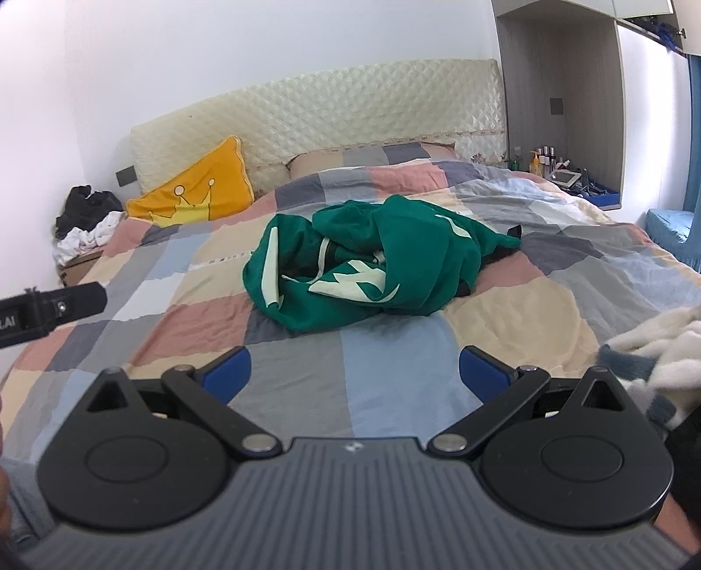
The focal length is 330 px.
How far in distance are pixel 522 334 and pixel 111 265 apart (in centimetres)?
123.7

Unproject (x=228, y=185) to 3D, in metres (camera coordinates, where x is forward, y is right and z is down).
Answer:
(1.201, -0.515, -0.352)

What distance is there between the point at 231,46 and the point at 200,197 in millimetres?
747

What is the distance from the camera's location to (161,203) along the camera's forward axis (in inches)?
47.32

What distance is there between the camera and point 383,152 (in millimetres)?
1250

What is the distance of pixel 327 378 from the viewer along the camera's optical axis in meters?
0.409

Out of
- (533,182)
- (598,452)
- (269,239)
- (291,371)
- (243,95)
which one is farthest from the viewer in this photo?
(243,95)

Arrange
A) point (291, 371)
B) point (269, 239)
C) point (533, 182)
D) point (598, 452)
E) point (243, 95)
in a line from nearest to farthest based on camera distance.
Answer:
point (598, 452) → point (291, 371) → point (269, 239) → point (533, 182) → point (243, 95)

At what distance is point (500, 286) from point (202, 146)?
1.341m

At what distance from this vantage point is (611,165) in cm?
108.2

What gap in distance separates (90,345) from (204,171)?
2.944 feet

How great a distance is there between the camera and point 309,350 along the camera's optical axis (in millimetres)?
463

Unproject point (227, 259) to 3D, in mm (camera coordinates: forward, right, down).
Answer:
(821, -345, -36)

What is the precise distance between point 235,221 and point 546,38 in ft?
5.684

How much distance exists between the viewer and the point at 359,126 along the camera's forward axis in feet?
4.234

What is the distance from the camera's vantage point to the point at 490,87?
1249 mm

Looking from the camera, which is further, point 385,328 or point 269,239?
point 269,239

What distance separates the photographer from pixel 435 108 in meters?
1.269

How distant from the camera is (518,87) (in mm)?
1255

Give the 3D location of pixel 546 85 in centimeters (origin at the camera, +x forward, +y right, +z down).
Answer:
(124.3, 98.4, -96.6)

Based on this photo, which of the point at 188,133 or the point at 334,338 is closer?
the point at 334,338

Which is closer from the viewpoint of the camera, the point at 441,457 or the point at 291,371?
the point at 441,457

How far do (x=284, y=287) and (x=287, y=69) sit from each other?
45.81 inches
